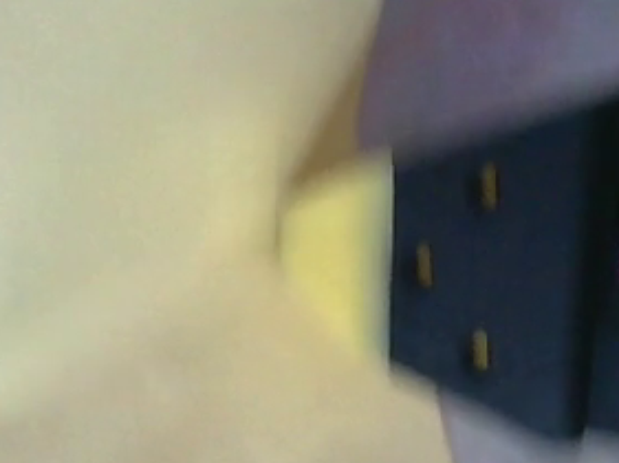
Which is closer to the camera if you compare the surface at (x=565, y=80) and the paper at (x=122, y=126)? Format: JSON Answer: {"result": "paper at (x=122, y=126)"}
Give me the depth of the surface at (x=448, y=184). (in meters) Format: JSON Answer: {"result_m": 0.139}
camera to the surface at (x=42, y=278) distance pls
(in meters) Format: JSON Answer: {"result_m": 0.151}
Estimate how far from the lens the surface at (x=294, y=404) is. (in meters) Format: JSON Answer: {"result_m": 0.180}
Assess if the surface at (x=580, y=382) is at a larger distance from the camera than the surface at (x=349, y=404). Format: JSON Answer: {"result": false}
If you stretched a string from the surface at (x=349, y=404) straight to the paper at (x=122, y=126), how long would it be, in meters? Format: JSON Answer: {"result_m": 0.074}
From the camera, how far is the surface at (x=283, y=439), in meters? Format: JSON Answer: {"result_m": 0.178}
